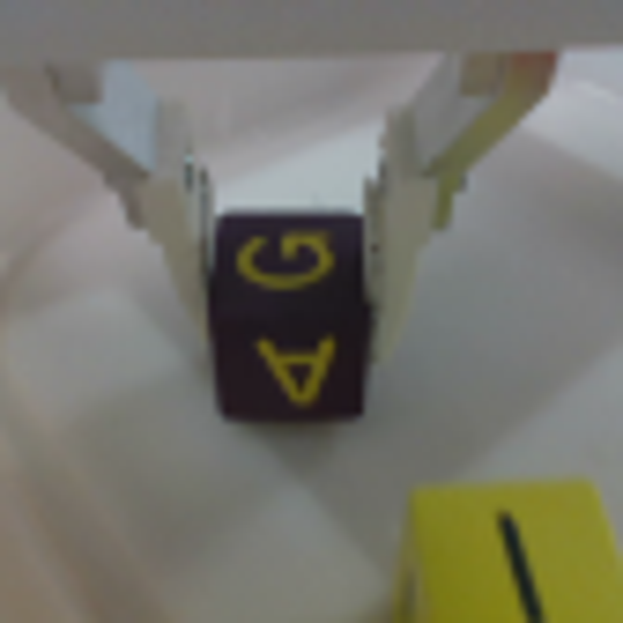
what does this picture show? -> a pale two-fingered gripper has a dark purple block with yellow letters between its fingers, and a yellow block is partly in view at the bottom right.
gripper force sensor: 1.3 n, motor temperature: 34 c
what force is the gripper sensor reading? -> 1.3 n
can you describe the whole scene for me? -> two light-coloured gripper fingers come down from the top, with a dark block marked with a yellow g and a between them. a yellow block with a dark line on top is cut off at the bottom right corner. the background is a blurry, pale whitish-grey surface.
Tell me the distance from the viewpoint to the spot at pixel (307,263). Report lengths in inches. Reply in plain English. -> 6.8 inches from the camera.
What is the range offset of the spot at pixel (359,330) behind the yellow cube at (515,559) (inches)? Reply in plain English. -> 1.2 inches.
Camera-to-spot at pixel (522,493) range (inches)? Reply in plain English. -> About 5.8 inches.
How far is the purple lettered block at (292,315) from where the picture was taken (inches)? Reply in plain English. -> It's roughly 6.5 inches from the lens.
